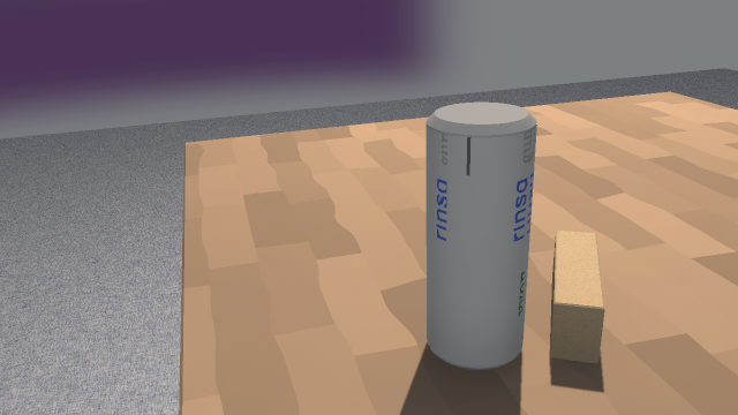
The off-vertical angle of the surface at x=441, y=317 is 0°.
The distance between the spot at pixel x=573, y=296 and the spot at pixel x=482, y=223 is 8 cm.
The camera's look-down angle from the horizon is 22°.
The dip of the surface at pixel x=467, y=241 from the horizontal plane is 90°.
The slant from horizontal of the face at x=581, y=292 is 0°.
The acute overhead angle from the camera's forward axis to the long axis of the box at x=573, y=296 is 17°.
